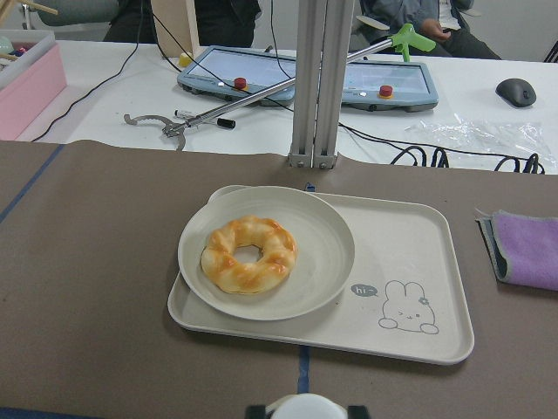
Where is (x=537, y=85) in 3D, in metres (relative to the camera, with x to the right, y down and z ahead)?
(0.678, -0.333, 1.060)

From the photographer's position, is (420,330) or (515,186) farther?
(515,186)

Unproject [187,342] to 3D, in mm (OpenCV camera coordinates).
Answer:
(-91, 128, 397)

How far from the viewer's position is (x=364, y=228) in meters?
0.516

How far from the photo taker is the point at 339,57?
488 millimetres

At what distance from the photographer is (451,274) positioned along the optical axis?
46.2 centimetres

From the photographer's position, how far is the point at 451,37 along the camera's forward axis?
1730 mm

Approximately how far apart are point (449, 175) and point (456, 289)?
0.219 meters

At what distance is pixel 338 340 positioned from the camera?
0.399 metres

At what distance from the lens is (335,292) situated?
411 millimetres

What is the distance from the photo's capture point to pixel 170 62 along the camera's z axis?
1.124 metres

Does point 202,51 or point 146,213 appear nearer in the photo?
point 146,213

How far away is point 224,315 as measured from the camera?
412 mm

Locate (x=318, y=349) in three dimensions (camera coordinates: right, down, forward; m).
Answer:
(0.038, 0.134, 0.394)

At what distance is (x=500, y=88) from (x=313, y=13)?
0.768 metres

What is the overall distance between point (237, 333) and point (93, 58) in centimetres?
105.3

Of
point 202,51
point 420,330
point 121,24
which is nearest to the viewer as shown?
point 420,330

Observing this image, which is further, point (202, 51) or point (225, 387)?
point (202, 51)

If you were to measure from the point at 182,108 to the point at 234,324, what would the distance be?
26.28 inches

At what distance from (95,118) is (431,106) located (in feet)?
2.499

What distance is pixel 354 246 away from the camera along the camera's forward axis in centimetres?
45.4

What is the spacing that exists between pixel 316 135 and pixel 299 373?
32.1 centimetres

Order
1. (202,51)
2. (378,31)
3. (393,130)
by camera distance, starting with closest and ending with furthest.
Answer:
(393,130)
(202,51)
(378,31)
